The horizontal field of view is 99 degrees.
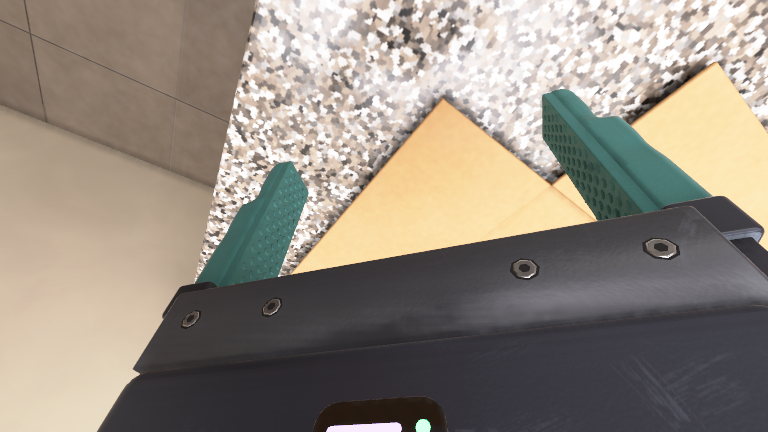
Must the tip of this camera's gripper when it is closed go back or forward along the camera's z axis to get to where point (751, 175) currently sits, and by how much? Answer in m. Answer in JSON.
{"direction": "forward", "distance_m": 0.064}

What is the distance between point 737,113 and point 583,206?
0.092 metres

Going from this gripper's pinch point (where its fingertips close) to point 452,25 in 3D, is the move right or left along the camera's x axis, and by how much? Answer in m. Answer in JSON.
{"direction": "right", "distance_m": 0.024}

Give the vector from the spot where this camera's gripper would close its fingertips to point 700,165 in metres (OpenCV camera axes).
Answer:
(0.190, -0.002, 0.061)

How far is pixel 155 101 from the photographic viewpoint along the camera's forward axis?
1.201 meters

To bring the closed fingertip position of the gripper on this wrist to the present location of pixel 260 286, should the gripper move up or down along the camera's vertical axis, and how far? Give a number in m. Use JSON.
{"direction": "down", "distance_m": 0.046}

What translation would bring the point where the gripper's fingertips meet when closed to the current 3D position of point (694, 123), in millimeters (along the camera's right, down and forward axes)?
(170, -24, 44)

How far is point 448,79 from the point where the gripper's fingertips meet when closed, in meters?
0.072

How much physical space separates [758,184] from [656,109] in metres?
0.103

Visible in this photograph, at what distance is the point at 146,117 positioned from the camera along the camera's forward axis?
1244 millimetres

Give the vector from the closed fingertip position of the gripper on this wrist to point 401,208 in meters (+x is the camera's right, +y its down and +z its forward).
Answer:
(0.001, 0.025, 0.096)

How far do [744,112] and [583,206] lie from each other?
0.310 ft

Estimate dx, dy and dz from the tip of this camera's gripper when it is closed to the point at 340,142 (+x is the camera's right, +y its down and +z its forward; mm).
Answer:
(-42, -20, 75)

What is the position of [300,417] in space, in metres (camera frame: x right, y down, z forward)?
(-0.012, 0.030, 0.049)

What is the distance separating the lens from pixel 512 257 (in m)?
0.060

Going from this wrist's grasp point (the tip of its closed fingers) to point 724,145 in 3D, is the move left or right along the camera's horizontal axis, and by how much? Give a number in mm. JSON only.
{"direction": "right", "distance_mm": 195}

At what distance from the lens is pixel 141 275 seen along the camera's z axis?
106.8 centimetres

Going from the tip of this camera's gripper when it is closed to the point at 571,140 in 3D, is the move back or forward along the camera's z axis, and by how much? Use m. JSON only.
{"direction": "back", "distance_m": 0.042}

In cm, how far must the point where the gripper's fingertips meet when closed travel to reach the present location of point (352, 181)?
10.2

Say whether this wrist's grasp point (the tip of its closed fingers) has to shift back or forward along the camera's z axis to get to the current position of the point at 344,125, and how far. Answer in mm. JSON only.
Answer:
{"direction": "forward", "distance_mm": 67}
